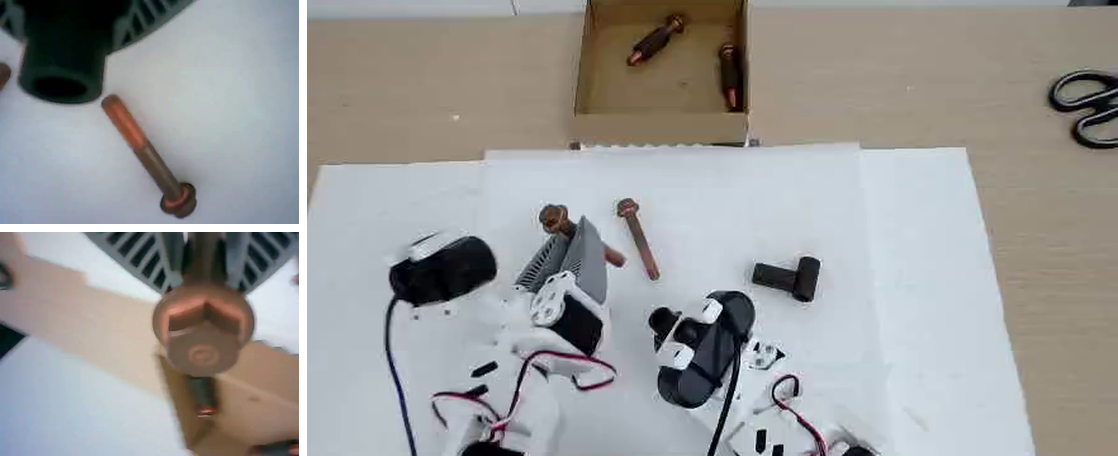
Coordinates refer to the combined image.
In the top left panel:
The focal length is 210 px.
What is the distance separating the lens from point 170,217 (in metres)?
0.178

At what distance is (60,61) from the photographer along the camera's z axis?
0.056m

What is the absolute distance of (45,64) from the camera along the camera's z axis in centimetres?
5.5

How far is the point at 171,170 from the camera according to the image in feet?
0.672
